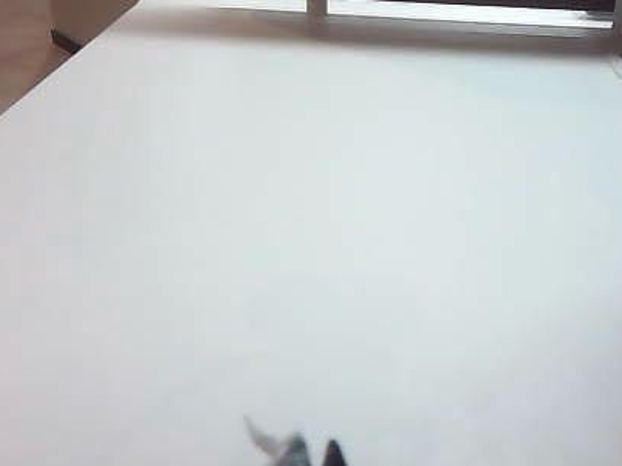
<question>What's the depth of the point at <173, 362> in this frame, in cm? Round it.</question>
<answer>33 cm</answer>
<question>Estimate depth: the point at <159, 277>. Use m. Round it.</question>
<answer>0.38 m</answer>
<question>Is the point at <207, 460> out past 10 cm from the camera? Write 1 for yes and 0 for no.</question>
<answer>1</answer>
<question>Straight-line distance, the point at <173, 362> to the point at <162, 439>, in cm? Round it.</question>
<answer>4 cm</answer>
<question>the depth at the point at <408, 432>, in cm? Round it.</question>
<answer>29 cm</answer>
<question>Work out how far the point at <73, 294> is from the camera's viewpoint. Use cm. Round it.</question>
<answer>37 cm</answer>
